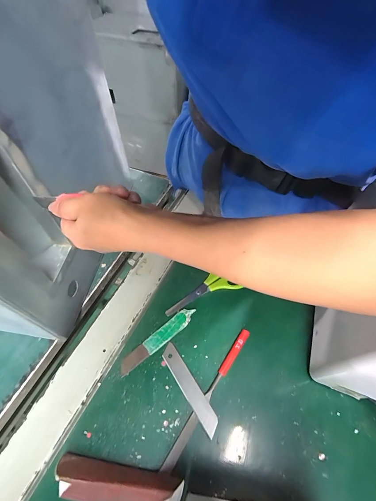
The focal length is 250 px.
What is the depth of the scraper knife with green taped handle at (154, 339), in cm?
31.1
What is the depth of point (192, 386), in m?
0.279
